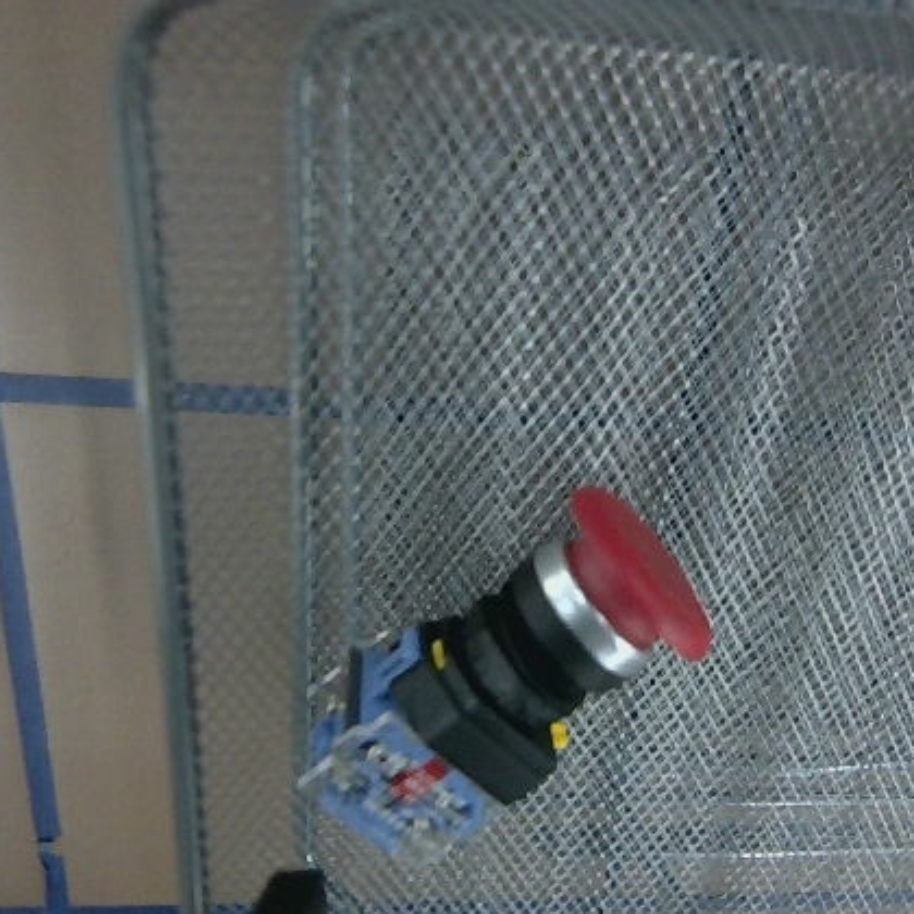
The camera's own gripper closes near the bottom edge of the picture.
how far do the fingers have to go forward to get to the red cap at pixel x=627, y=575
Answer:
0.047m
